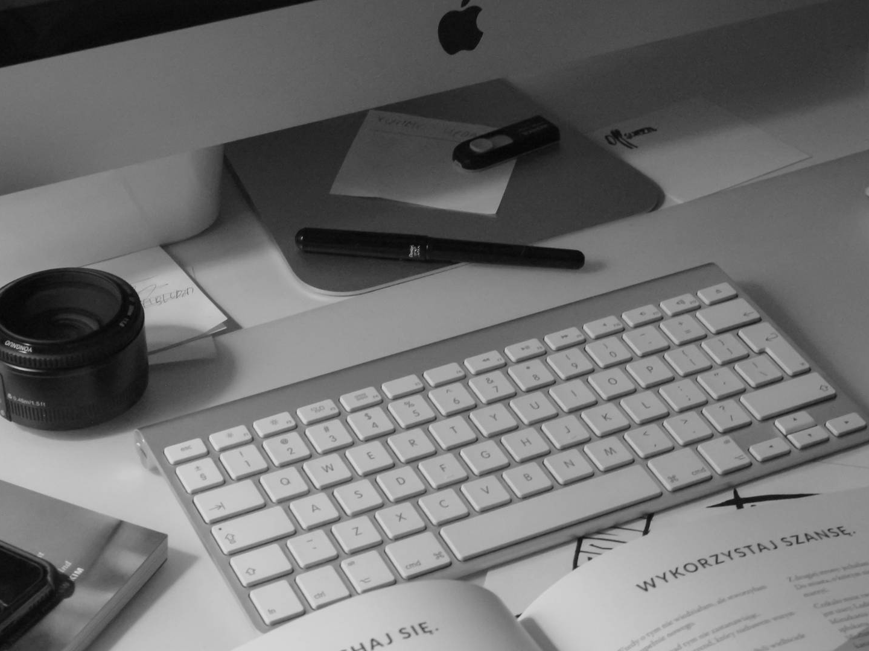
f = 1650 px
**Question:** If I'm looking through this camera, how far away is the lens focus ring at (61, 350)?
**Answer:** Roughly 66.6 cm.

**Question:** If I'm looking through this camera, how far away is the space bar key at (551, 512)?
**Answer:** Roughly 64.8 cm.

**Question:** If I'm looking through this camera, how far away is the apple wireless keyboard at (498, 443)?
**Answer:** Roughly 67.5 cm.

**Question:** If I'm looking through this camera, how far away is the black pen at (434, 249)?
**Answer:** Roughly 79.0 cm.

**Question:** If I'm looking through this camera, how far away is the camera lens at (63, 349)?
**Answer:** Roughly 66.6 cm.

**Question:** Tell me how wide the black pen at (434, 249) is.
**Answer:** Roughly 1.0 cm.

